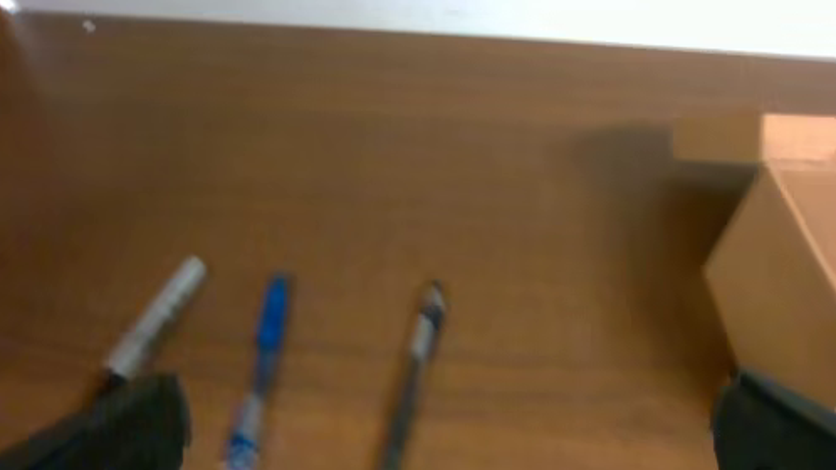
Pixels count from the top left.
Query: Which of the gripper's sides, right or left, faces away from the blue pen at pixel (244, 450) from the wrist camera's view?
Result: right
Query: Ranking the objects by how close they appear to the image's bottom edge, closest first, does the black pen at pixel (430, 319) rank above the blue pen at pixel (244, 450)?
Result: no
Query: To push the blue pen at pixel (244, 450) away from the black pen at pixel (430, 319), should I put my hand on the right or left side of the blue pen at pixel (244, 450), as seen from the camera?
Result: right
